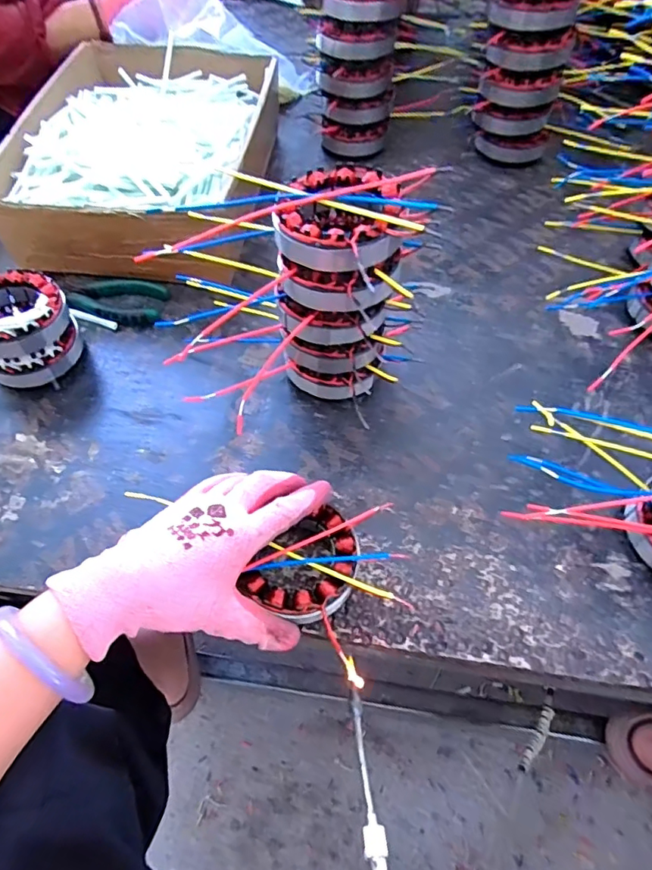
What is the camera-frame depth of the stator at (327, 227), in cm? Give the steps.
Opposite edges: (274, 238), (402, 238)
Actual size parallel to the image plane ≈ 8.5 cm
Apparent size = 402 - 274 = 128 px
Focal length ≈ 530 px
Depth = focal length × actual size / apparent size = 530 × 8.5 / 128 = 35.2 cm
